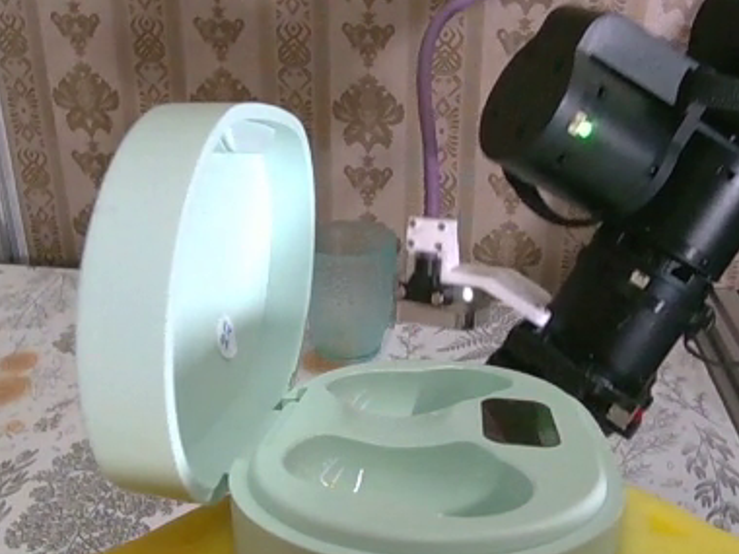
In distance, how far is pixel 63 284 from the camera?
74.1cm

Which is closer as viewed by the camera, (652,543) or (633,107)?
(652,543)

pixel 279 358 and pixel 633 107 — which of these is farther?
pixel 633 107

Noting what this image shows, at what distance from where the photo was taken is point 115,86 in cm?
75.2

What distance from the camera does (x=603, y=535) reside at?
0.066 metres

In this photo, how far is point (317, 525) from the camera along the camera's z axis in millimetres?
64

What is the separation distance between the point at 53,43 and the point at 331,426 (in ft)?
2.506

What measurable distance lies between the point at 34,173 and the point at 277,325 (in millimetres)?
782

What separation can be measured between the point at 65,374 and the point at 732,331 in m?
0.557

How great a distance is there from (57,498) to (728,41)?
1.440 feet

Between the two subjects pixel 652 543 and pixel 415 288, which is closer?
pixel 652 543

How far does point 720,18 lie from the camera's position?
12.13 inches

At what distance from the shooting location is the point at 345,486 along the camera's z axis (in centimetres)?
7.6

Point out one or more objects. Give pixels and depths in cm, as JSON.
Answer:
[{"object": "open charging case", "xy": [421, 529], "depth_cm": 6.2}]

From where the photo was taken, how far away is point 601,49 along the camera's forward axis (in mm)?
266

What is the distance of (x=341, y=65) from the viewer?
2.319 ft

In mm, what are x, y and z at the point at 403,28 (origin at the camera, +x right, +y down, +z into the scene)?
(32, -226, 683)

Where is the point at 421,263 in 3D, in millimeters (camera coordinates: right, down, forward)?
(24, -6, 353)
